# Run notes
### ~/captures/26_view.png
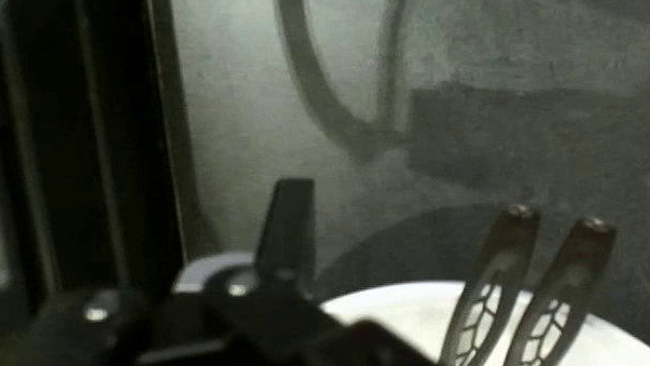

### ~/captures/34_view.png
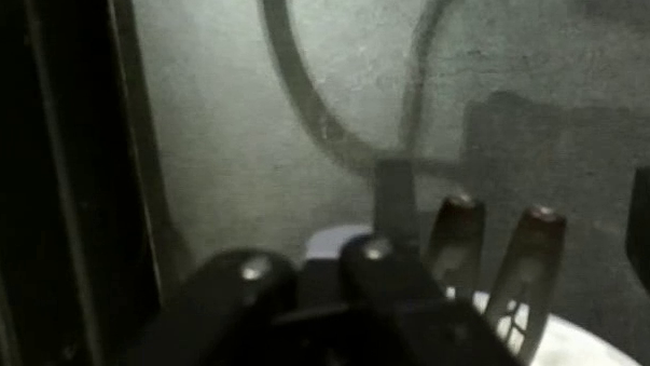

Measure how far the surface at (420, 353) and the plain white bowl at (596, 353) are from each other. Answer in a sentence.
The plain white bowl at (596, 353) lies at a distance from the surface at (420, 353) of about 107 mm.
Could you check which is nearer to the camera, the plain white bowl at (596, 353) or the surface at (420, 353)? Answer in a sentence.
In the depth comparison of the plain white bowl at (596, 353) and the surface at (420, 353), the closer one is the surface at (420, 353).
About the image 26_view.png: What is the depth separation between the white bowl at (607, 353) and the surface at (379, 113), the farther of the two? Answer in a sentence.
The surface at (379, 113) is more remote from the camera than the white bowl at (607, 353) by 64 mm.
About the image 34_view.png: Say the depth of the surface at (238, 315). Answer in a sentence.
The camera is separated from the surface at (238, 315) by 107 mm.
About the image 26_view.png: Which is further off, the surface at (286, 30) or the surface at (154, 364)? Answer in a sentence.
Measured from the camera, the farther of the surface at (286, 30) and the surface at (154, 364) is the surface at (286, 30).
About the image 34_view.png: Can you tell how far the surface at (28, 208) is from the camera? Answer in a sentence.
The surface at (28, 208) appears at a camera distance of 230 mm.
